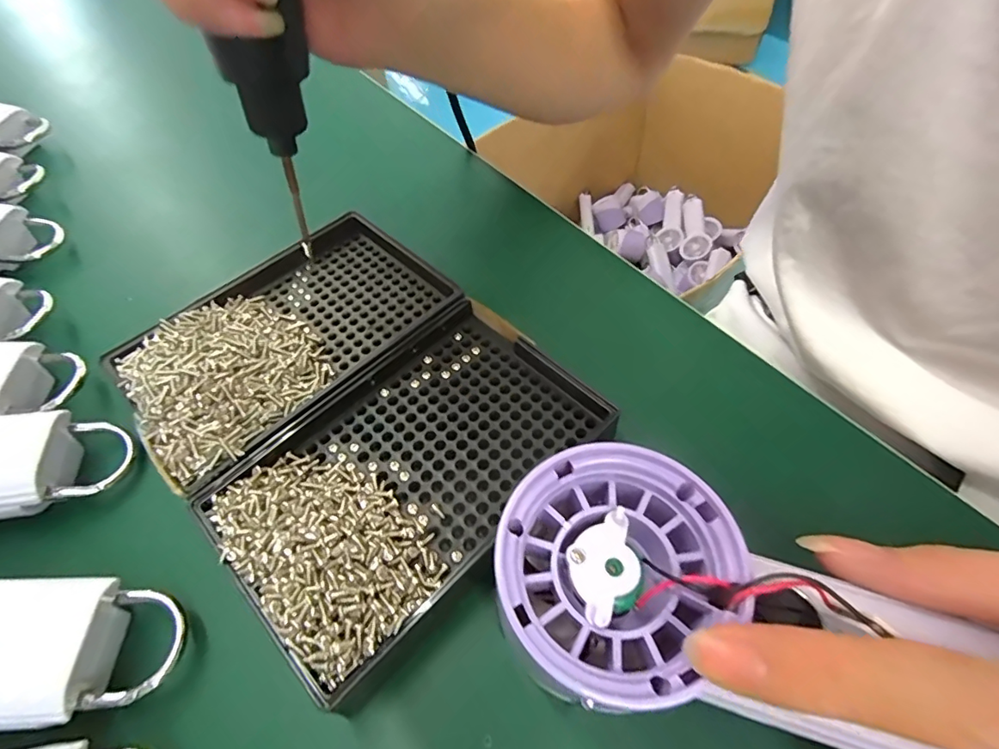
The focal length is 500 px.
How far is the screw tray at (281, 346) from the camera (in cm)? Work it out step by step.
Endpoints: (140, 439), (407, 250)
Physical span ≈ 14.4 cm
Apparent span = √((407 − 140)² + (439 − 250)²) = 327 px
Depth = focal length × physical span ÷ apparent span = 500 × 14.4 ÷ 327 = 22.0 cm
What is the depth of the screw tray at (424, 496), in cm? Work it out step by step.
Endpoints: (260, 617), (532, 345)
Physical span ≈ 14.3 cm
Apparent span = √((532 − 260)² + (617 − 345)²) = 385 px
Depth = focal length × physical span ÷ apparent span = 500 × 14.3 ÷ 385 = 18.6 cm
